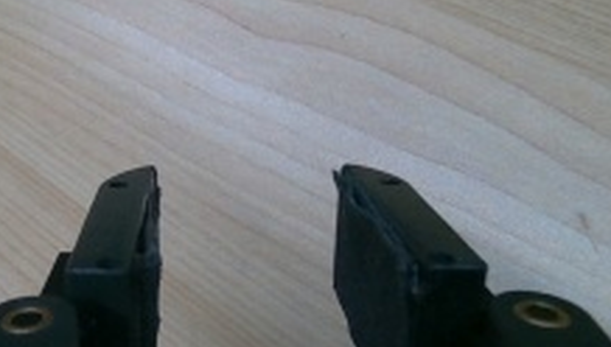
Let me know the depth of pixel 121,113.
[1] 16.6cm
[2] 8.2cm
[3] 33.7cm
[1] 16.6cm
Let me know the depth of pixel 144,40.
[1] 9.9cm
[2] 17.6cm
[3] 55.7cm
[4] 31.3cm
[2] 17.6cm
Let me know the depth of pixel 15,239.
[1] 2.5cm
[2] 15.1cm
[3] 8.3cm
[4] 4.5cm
[2] 15.1cm
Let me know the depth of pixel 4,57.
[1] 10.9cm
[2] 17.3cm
[2] 17.3cm
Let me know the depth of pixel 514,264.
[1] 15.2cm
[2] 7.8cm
[1] 15.2cm
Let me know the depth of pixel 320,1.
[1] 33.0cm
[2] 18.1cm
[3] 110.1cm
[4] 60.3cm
[2] 18.1cm
